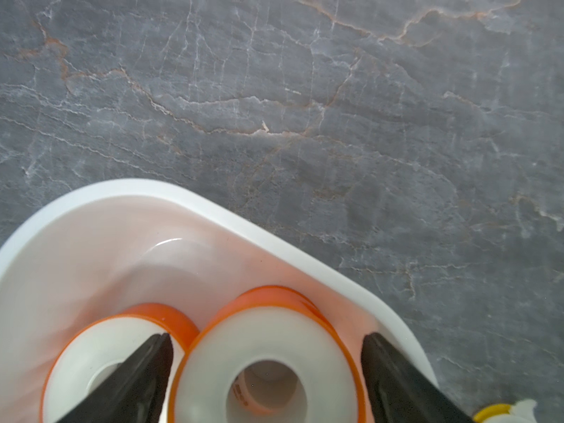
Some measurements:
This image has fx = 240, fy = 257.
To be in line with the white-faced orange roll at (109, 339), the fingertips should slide 7.3 centimeters to the left.
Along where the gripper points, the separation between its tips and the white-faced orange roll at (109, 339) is 1.0 centimeters.
